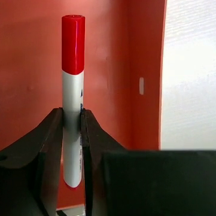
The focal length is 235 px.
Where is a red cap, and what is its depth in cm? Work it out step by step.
Location: (73, 55)
Edge pixels: (73, 15), (73, 74)
Size in the image = 74 - 15 = 59 px
Physical size: about 3.0 cm
Depth = focal length * physical size / size in the image = 235 * 3.0 / 59 = 11.9 cm
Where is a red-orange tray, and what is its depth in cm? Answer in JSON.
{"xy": [2, 73], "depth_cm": 20.9}
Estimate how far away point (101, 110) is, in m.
0.232
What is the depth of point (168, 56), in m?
0.292
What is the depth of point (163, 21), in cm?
14.7
